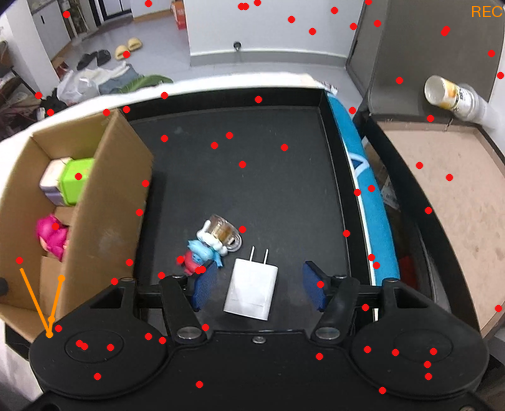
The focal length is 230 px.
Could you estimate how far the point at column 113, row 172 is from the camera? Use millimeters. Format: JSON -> {"answer_mm": 166}
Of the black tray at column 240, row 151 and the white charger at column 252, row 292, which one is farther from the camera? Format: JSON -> {"answer": "black tray"}
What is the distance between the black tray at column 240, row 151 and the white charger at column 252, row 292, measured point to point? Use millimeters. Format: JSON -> {"answer_mm": 159}
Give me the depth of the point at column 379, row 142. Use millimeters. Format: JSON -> {"answer_mm": 296}
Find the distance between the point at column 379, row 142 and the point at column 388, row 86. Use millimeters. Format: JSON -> {"answer_mm": 185}
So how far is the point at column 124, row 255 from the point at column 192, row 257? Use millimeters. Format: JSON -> {"answer_mm": 63}
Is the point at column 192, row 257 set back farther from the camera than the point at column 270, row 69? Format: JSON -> {"answer": false}
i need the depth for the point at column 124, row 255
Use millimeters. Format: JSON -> {"answer_mm": 176}
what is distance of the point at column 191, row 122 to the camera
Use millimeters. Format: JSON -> {"answer_mm": 292}
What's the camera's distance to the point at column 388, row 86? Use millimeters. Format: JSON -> {"answer_mm": 372}
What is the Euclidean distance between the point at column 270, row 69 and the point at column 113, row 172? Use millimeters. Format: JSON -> {"answer_mm": 1233}
